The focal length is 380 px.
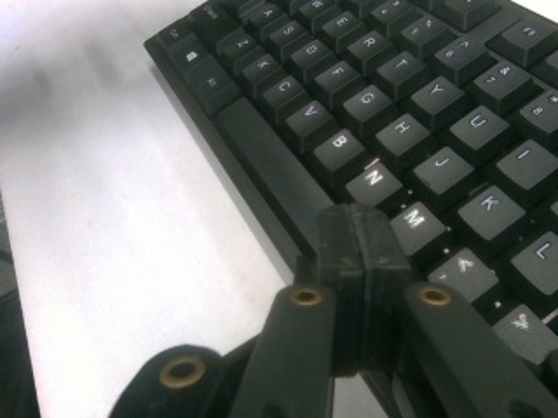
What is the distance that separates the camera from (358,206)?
0.109m

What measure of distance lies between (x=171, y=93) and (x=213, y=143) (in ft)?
0.203

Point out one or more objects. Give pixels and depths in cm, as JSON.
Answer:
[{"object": "keyboard", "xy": [487, 131], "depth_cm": 11.1}]

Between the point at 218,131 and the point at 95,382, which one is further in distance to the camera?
the point at 218,131

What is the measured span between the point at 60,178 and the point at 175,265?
0.085 metres

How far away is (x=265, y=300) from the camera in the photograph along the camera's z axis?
0.424 feet

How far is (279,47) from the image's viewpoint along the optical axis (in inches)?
6.30

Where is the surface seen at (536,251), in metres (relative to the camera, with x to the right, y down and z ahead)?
(0.066, 0.011, 0.091)

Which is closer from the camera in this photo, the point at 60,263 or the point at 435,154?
the point at 435,154

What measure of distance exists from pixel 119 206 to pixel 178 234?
3.5 cm

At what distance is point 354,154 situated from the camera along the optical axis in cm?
12.3

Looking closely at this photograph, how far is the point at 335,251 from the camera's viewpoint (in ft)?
0.253

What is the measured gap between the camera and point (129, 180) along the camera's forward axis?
0.575ft

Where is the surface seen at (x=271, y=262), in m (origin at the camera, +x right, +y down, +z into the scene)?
(-0.002, 0.019, 0.135)

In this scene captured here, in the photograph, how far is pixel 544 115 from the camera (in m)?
0.107

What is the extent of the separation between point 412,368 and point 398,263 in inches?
0.74

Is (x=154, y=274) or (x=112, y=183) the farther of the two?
(x=112, y=183)

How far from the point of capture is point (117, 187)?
0.175 m
